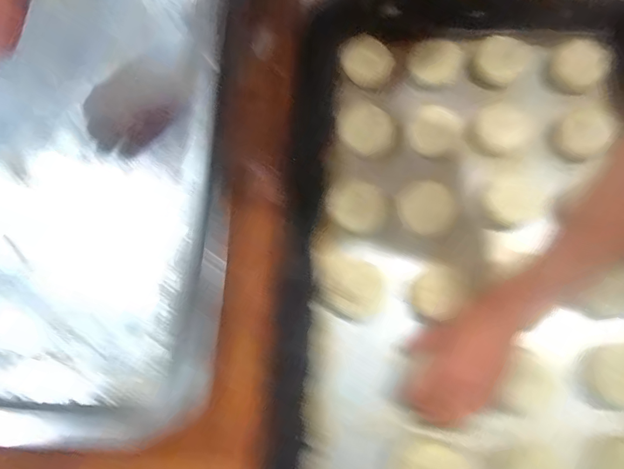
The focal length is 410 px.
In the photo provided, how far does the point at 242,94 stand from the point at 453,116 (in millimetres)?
245

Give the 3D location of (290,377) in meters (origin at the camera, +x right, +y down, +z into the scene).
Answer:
(-0.021, 0.145, 0.418)

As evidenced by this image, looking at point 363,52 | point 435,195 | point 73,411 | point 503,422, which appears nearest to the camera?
point 73,411

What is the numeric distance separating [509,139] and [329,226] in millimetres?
233

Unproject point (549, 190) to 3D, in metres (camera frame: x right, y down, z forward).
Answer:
(0.267, -0.049, 0.448)

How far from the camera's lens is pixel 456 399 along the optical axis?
34.7cm

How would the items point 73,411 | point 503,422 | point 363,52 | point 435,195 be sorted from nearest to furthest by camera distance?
point 73,411 → point 503,422 → point 435,195 → point 363,52

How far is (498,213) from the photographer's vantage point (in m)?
0.454

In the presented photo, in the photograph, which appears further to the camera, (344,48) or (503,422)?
(344,48)

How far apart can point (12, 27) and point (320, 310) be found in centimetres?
34.5

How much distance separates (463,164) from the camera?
1.555 feet

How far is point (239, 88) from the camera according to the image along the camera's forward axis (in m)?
0.452

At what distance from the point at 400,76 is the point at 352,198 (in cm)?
16.8

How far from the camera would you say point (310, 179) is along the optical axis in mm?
467

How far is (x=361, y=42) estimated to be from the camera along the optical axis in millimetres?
494

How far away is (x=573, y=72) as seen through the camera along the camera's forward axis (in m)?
0.468

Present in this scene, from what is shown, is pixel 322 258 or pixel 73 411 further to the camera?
pixel 322 258

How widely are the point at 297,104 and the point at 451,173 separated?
0.198m

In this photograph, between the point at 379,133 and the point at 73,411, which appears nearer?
the point at 73,411

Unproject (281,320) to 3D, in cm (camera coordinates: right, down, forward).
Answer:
(-3.1, 8.9, 43.1)

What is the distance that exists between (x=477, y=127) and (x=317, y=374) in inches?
13.14

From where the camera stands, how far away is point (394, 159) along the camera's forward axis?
46.9 cm

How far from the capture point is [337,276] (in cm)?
44.0
